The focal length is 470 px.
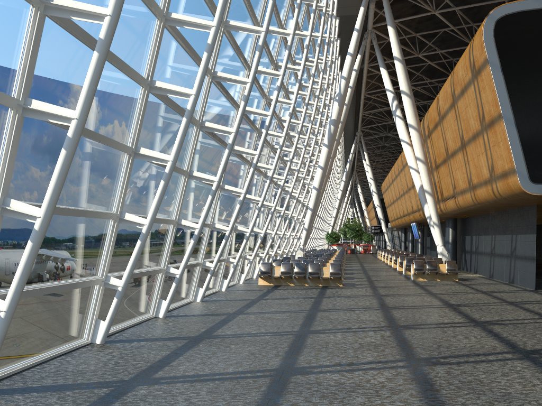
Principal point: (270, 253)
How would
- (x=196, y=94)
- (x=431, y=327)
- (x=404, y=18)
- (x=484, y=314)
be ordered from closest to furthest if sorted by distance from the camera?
(x=196, y=94), (x=431, y=327), (x=484, y=314), (x=404, y=18)

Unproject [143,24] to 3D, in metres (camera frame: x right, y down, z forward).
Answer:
(-1.96, -3.53, 7.16)

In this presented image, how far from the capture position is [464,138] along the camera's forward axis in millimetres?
17131

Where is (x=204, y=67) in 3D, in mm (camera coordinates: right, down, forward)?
(-1065, -2988, 7480)

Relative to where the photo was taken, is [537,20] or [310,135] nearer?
[537,20]

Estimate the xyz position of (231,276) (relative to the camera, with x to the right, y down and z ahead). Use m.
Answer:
(-1.36, 0.77, 15.85)

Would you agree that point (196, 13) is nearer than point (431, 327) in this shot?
Yes

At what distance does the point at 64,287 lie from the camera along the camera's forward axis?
6796mm

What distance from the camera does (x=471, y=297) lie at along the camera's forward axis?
14.3 metres

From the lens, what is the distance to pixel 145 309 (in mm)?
10213

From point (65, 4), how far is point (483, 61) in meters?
12.3

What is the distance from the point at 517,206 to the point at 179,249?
13378 mm

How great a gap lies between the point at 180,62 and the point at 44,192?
4123 mm

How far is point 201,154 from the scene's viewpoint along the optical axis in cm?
1113

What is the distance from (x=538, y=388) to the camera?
18.4 feet

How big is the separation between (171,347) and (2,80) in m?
4.56

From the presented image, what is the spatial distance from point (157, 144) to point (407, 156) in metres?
20.7

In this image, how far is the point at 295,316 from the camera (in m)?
10.8

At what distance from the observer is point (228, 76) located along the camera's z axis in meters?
10.2

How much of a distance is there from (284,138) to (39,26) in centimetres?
1087

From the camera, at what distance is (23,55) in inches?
198

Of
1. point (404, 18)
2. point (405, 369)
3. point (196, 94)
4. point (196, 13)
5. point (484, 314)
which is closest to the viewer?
point (405, 369)

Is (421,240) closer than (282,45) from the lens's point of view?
No
